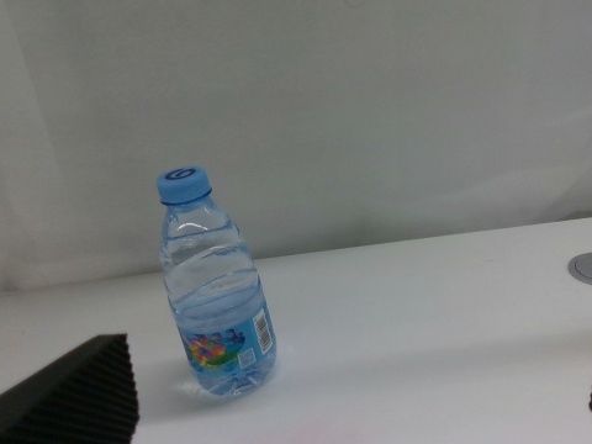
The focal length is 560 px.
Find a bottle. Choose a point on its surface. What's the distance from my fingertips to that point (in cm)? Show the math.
Where the fingertips would meet: at (372, 375), depth: about 11.9 cm
Bottle: at (212, 279), depth: about 36.7 cm
Forward = object depth - fingertip depth = 36.7 - 11.9 = 24.8 cm
Right of the fingertips: about -9.0 cm
Down from the fingertips: about 0.4 cm
Straight-line distance = sqrt(forward^2 + right^2 + down^2) = sqrt(24.8^2 + (-9.0)^2 + 0.4^2) = 26.4 cm
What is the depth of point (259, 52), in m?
0.516
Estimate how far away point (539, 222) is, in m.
0.629
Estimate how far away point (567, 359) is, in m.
0.393
